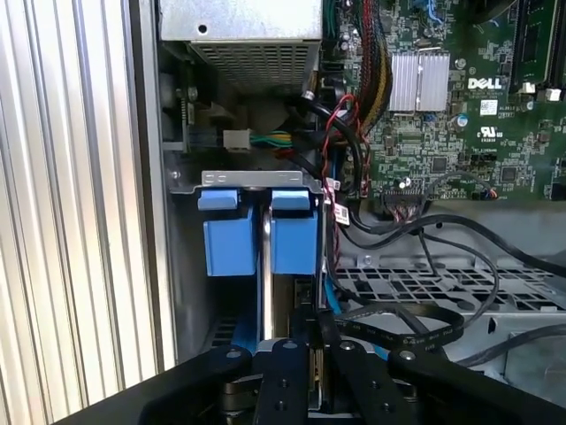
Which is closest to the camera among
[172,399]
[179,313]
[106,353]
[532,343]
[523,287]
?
[172,399]

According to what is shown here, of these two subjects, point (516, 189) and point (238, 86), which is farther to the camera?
point (516, 189)

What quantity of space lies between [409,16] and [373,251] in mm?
191

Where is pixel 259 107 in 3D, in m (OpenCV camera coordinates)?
(-0.018, -0.087, 0.278)

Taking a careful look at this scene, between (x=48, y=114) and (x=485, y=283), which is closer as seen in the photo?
(x=485, y=283)

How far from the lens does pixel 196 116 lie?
170mm

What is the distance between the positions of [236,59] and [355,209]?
0.571 feet

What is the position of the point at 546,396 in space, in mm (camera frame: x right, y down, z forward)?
(148, 100, 194)

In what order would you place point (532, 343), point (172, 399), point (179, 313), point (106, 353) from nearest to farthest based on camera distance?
point (172, 399)
point (179, 313)
point (532, 343)
point (106, 353)

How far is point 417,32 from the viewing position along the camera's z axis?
26.7 cm

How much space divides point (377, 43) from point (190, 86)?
4.42 inches

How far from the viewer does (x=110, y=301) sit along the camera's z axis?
12.92 inches

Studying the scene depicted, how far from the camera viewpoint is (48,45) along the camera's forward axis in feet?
0.954

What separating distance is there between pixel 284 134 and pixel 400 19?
0.137m

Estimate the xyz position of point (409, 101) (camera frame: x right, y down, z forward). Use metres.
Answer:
(0.099, -0.091, 0.274)

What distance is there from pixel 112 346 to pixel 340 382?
31.2 centimetres

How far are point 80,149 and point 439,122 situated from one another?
0.305m

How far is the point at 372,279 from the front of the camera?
28.0cm

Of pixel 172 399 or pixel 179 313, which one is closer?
pixel 172 399

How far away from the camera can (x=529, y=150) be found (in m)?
0.286

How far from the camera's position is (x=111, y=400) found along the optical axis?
0.259 ft

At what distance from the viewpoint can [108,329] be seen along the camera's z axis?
0.332m

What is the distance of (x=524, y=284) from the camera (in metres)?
0.271
